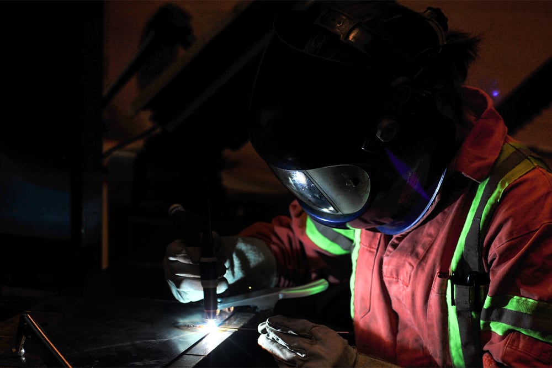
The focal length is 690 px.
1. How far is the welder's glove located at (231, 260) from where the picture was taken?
Estimated at 118.4 cm.
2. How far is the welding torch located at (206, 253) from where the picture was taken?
Estimated at 103.2 cm.
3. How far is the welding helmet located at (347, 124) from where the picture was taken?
Estimated at 87.0 cm.
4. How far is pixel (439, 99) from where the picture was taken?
Estimated at 93.5 cm.
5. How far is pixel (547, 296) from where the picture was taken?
Estimated at 85.1 cm.
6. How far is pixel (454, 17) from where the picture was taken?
Estimated at 119.3 cm.
